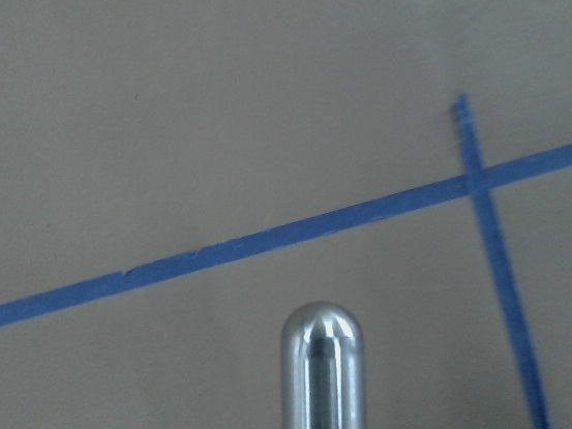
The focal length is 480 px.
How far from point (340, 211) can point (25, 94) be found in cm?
18.1

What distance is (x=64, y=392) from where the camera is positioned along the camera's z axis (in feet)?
0.802

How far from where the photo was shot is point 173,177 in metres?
0.255

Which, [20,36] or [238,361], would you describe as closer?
[238,361]

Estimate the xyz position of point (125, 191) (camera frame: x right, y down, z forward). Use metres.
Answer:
(-0.084, -0.012, 0.254)

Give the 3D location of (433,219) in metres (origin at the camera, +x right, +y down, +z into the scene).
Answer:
(0.077, 0.003, 0.250)

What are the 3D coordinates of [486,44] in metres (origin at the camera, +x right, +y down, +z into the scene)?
(0.108, -0.091, 0.259)

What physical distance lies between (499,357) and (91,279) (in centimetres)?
21.3

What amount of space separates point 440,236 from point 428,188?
0.025 m

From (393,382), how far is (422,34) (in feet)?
0.605

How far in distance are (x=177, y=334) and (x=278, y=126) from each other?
120mm

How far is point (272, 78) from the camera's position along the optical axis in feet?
0.849

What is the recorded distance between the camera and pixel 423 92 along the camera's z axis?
25.7 cm

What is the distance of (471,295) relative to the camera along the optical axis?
0.246 m

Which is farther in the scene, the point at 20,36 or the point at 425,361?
the point at 20,36

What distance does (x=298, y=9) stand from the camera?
263mm

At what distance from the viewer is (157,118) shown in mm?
258

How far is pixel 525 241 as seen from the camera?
0.818 feet

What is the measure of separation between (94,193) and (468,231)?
0.644 feet

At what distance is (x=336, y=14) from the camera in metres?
0.262
